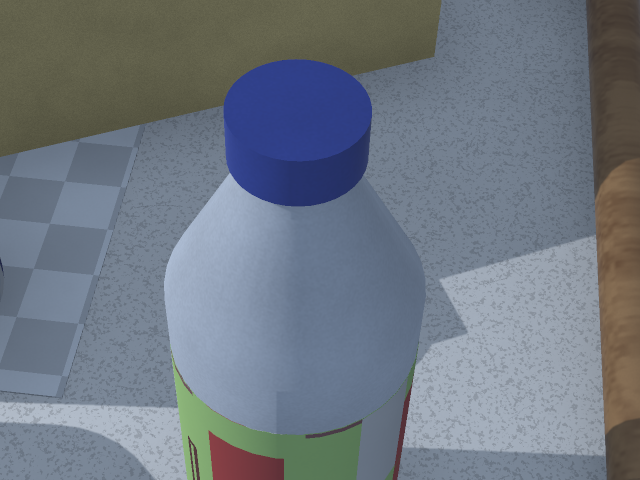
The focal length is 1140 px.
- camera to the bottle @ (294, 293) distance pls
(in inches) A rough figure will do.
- 10in.
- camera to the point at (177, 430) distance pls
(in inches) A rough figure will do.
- 15in.
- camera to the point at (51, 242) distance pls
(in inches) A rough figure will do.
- 17in.
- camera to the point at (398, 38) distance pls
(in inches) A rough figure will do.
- 20in.
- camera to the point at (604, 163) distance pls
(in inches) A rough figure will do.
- 18in.
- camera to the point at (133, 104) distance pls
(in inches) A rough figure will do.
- 19in.
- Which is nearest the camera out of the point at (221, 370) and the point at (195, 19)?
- The point at (221, 370).
